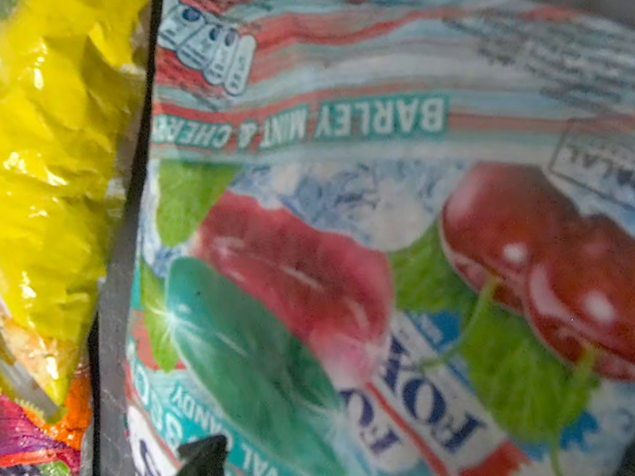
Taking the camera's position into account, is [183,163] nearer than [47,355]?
Yes

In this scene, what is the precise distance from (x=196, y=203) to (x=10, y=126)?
6.8 centimetres

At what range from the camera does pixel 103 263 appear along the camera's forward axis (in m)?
0.16

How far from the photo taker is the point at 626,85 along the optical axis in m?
0.06

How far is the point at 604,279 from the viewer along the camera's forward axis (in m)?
0.06

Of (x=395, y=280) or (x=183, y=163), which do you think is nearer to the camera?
(x=395, y=280)

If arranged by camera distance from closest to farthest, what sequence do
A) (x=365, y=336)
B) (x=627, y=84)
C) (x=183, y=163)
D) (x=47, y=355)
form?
(x=627, y=84), (x=365, y=336), (x=183, y=163), (x=47, y=355)

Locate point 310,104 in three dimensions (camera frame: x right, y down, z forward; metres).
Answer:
(-0.001, -0.022, 0.090)

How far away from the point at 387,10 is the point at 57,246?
0.11 metres

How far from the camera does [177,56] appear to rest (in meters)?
0.12

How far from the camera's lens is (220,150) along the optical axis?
0.10 metres

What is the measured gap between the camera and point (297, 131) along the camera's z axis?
0.09m

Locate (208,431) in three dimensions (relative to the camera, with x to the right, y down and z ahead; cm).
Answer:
(-2.1, 3.7, 11.7)

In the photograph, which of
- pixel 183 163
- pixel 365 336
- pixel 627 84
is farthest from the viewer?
pixel 183 163

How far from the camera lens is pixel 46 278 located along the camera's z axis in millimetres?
152

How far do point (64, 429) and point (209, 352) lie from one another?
0.15 meters

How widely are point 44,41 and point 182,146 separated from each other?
5.6 centimetres

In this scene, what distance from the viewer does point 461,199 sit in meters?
0.07

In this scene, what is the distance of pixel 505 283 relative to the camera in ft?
0.23

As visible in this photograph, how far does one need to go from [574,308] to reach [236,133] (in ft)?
0.22

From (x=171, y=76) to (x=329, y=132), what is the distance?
48mm

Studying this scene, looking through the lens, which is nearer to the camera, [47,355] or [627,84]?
[627,84]

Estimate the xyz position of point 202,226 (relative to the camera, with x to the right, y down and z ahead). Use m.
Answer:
(-0.022, -0.003, 0.106)
